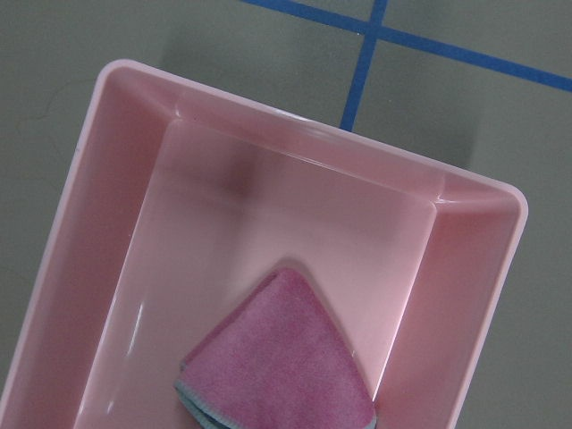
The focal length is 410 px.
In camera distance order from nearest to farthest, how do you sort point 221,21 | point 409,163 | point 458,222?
point 409,163, point 458,222, point 221,21

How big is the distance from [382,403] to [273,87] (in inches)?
10.15

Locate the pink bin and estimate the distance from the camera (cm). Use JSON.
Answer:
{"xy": [85, 295], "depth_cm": 27.7}

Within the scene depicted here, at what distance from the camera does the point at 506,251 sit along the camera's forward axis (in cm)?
22.7

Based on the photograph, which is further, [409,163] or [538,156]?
[538,156]

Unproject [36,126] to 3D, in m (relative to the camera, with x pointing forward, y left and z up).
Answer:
(0.324, 0.197, 0.068)

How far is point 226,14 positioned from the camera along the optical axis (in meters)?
0.320

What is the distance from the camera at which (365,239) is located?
1.059ft

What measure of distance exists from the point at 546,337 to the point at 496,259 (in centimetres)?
15.0

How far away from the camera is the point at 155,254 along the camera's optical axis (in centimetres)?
32.3

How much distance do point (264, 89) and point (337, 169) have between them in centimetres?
8.4

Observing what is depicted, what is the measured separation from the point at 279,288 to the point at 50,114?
0.224 meters

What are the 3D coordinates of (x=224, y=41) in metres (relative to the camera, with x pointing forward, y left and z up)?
(0.321, 0.048, 0.133)

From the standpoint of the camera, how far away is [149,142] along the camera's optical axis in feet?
0.979

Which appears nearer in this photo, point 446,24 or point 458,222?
point 458,222

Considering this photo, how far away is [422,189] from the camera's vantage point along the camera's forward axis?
0.298 m

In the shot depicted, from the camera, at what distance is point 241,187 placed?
1.054ft

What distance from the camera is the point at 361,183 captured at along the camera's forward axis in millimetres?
321
